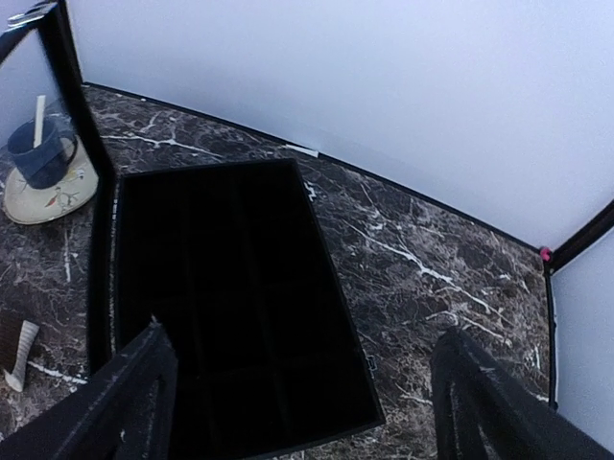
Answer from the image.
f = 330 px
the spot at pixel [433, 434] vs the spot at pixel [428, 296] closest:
the spot at pixel [433, 434]
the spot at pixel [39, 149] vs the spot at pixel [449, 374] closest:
the spot at pixel [449, 374]
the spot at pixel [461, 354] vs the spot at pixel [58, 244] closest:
the spot at pixel [461, 354]
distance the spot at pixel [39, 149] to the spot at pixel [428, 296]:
608 millimetres
